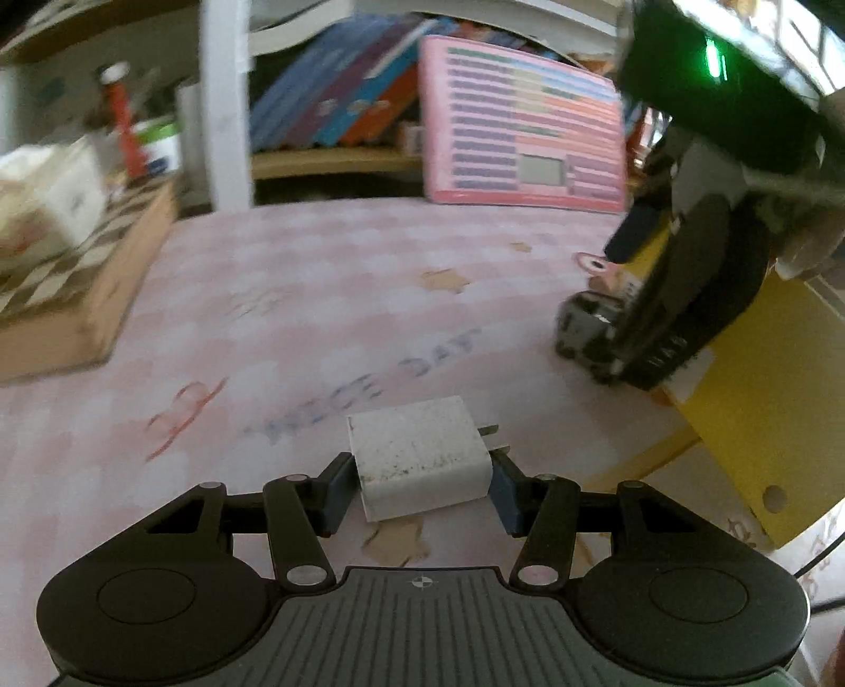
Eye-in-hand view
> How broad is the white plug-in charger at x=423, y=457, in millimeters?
45
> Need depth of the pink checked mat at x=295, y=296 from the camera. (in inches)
10.3
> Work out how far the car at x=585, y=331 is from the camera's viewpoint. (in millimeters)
223
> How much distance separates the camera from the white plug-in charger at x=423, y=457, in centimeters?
13.3
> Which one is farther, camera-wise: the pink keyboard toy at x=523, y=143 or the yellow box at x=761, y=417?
pink keyboard toy
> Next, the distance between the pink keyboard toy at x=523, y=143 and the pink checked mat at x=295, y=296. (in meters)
0.349
